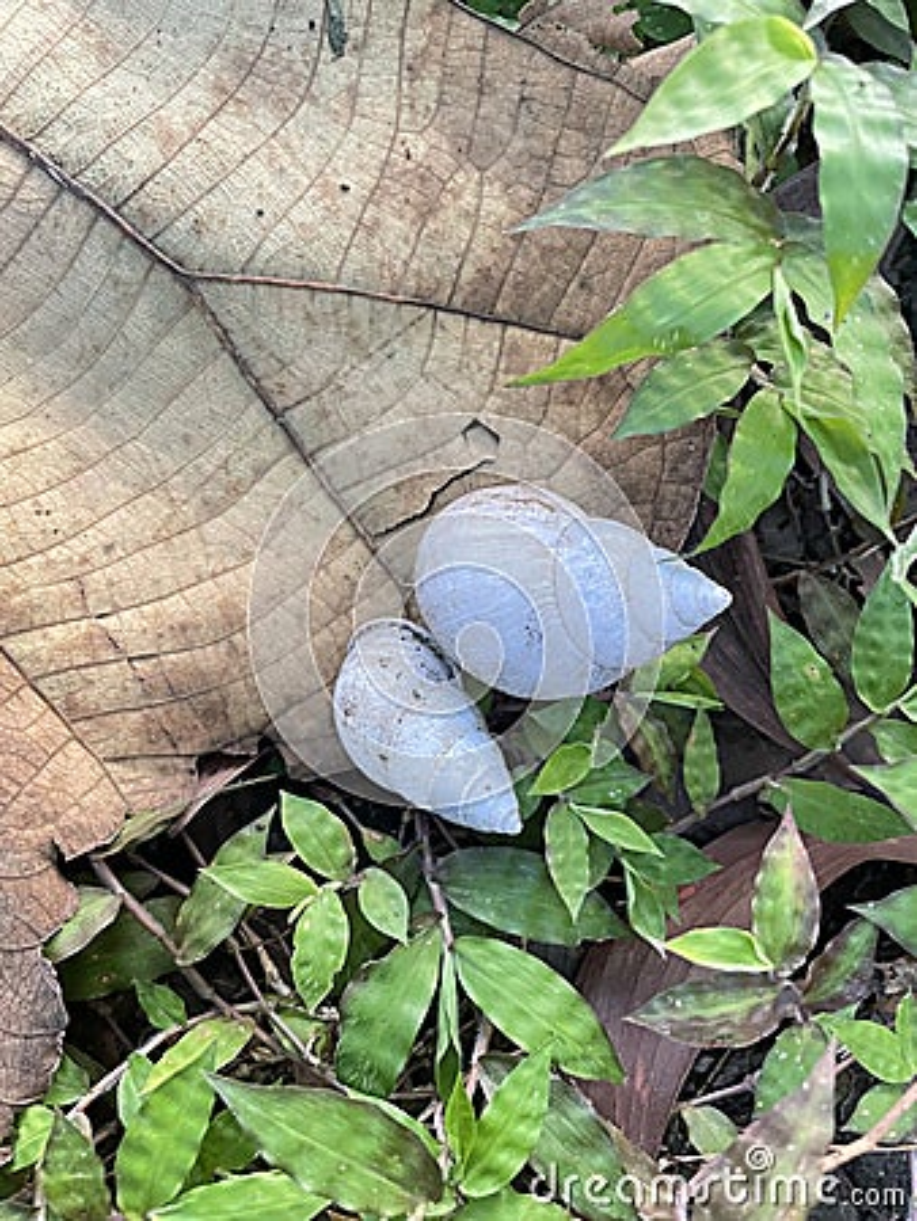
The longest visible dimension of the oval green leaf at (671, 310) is 5.8 cm.
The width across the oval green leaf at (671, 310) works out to 1.6 cm.
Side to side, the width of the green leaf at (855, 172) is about 1.6 cm.
